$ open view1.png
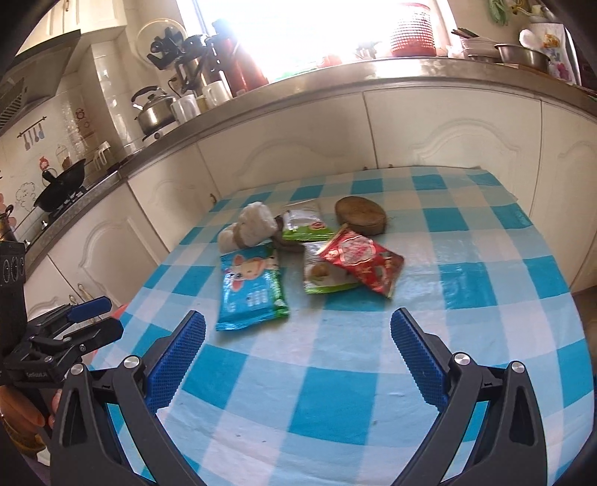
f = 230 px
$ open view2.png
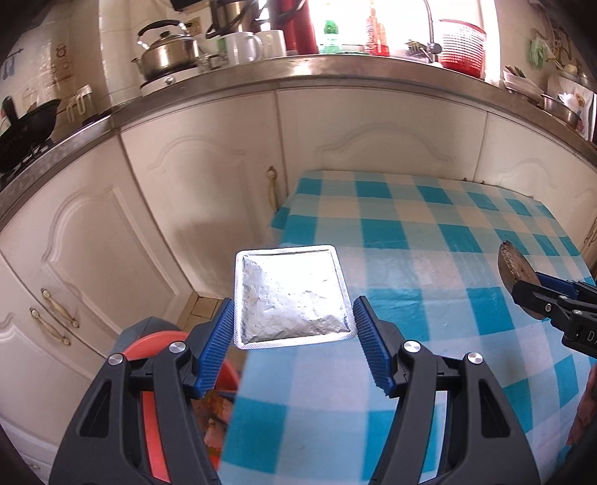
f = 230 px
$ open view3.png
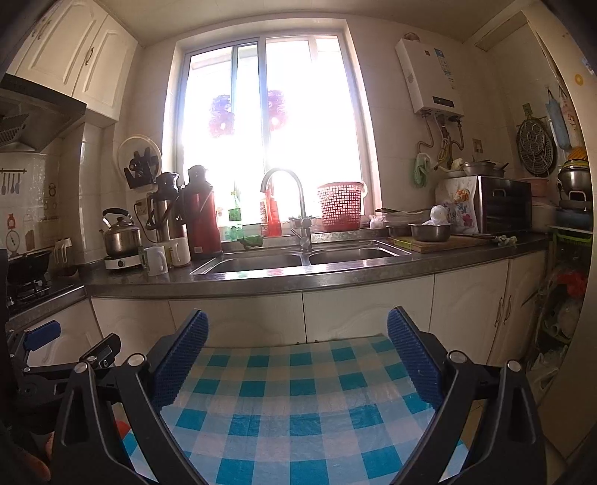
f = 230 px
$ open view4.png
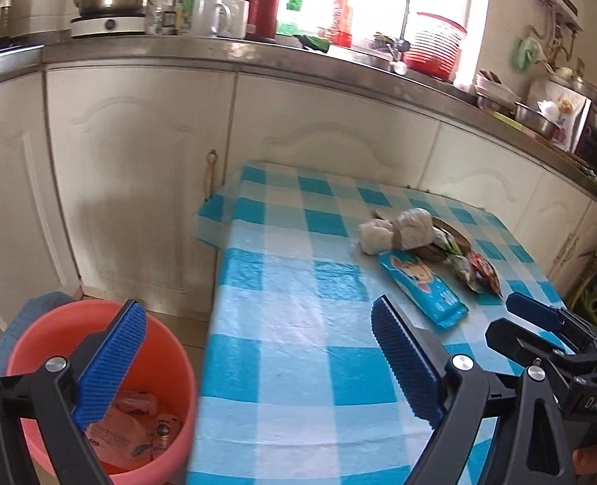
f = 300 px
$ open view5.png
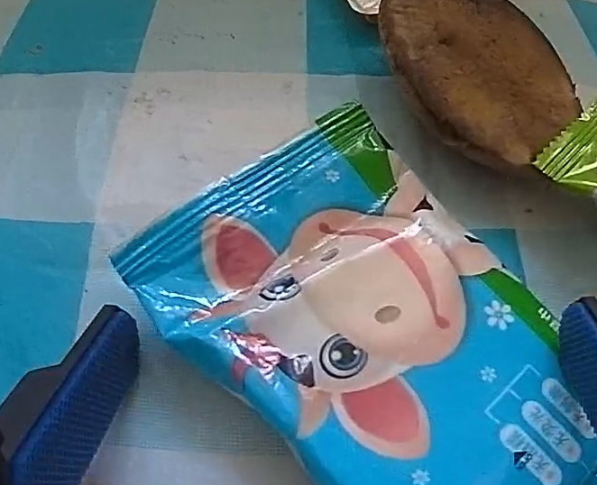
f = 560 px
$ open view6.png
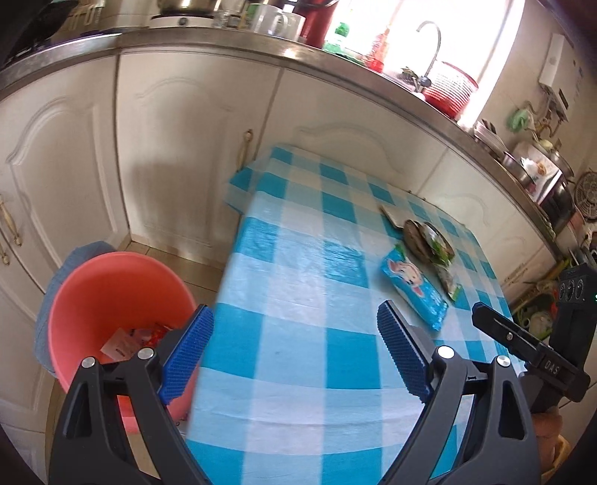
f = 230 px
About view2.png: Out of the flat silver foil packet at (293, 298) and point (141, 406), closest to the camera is point (141, 406).
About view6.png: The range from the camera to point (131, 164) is 50.1 cm.
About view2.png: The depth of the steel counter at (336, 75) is 28.0 cm.
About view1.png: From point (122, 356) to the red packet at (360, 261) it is 31.5 cm.
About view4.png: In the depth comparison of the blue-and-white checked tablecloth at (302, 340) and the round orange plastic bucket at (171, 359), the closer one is the blue-and-white checked tablecloth.
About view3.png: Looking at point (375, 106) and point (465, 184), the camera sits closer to point (465, 184).
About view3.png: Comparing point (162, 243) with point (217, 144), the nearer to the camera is point (162, 243).
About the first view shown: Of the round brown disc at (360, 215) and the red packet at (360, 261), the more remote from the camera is the round brown disc.
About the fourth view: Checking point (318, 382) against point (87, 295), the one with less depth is point (318, 382).
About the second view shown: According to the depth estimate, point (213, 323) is 9.2 cm from the camera.
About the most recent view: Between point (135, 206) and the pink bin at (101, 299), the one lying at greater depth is point (135, 206).
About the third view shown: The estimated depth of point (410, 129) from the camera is 102.9 cm.
